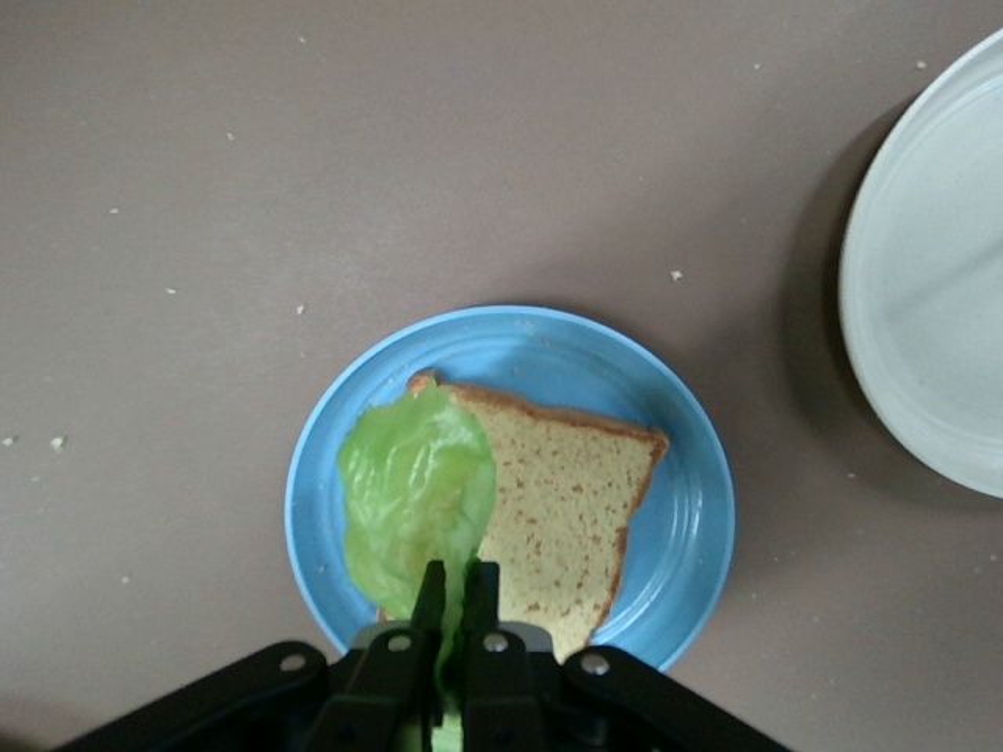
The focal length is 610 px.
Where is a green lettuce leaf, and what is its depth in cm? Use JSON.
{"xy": [414, 483], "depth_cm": 17.0}
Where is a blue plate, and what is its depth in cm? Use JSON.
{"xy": [688, 502], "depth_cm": 27.1}
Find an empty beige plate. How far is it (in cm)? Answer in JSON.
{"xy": [941, 282], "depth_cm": 25.8}
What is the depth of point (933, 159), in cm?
24.8
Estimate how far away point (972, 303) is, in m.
0.259
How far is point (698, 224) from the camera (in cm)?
26.6
